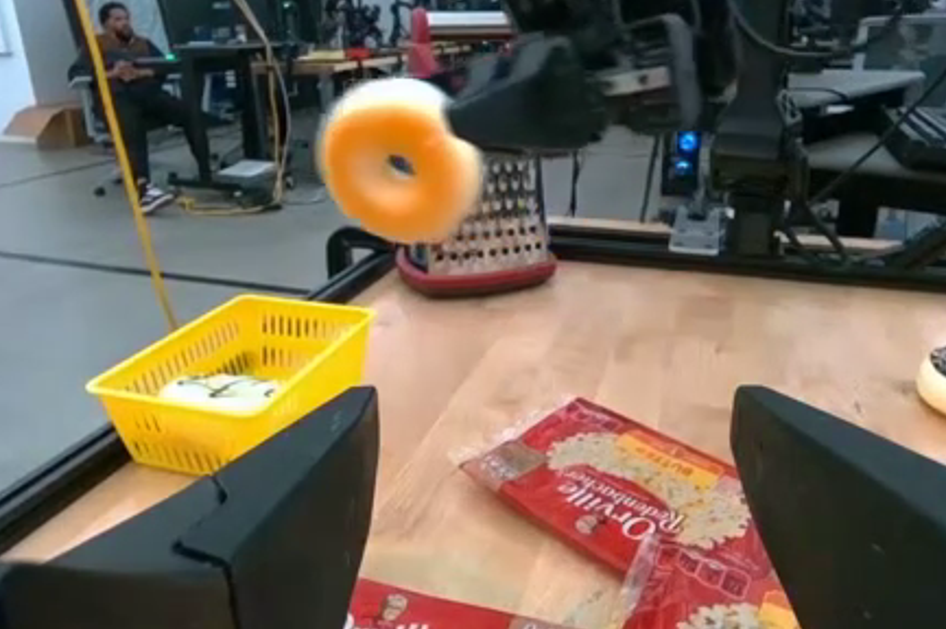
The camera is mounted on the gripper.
If the yellow basket at pixel 280,341 were nudged away from the picture's centre line, which way would it travel, left or right? Return JSON. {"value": "left"}
If this image is rotated 90 degrees counterclockwise, would the packet at pixel 617,485 end up above or below the gripper? Return JSON. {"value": "above"}
